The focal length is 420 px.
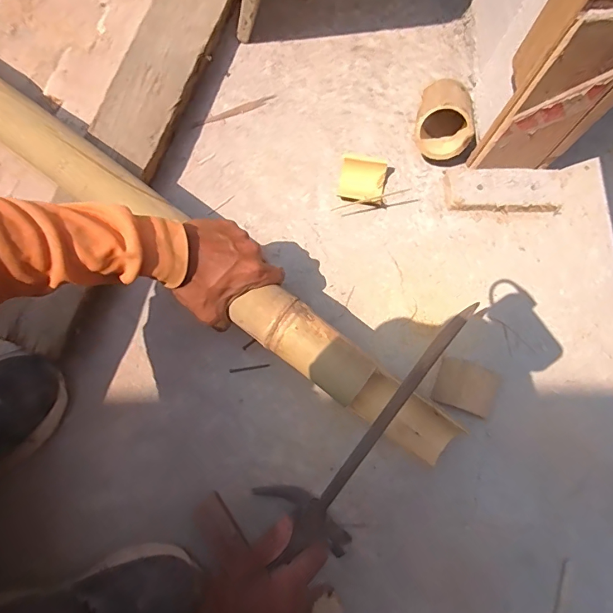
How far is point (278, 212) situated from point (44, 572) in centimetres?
53.0

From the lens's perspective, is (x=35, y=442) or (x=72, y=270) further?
(x=35, y=442)

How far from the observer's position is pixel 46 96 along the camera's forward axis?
0.590 metres

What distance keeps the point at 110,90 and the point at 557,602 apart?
83.8cm

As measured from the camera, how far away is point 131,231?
0.355 m

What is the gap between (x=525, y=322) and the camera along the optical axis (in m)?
0.557

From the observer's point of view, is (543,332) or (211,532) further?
(543,332)

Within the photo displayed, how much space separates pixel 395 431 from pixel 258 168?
1.319ft

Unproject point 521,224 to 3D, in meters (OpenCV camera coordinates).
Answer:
(0.300, -0.114, 0.582)

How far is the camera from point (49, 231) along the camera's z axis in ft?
1.040

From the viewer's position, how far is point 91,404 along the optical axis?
0.547 meters

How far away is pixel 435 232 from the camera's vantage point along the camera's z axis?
581 mm

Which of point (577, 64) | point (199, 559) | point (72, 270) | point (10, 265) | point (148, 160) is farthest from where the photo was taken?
point (148, 160)

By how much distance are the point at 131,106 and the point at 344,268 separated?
0.353m

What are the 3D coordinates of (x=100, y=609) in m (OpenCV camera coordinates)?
(-0.213, 0.313, 0.441)

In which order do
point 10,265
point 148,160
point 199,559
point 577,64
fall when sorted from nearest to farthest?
point 10,265, point 577,64, point 199,559, point 148,160

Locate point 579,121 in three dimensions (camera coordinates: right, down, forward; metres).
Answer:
(0.304, -0.205, 0.463)

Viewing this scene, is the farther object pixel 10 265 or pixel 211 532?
pixel 211 532

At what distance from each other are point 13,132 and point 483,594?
754 mm

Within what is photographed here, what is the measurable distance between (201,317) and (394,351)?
0.261 meters

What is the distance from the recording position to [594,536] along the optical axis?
50.2 centimetres

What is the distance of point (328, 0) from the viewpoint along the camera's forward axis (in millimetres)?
648

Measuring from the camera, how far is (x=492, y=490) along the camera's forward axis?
0.517 m
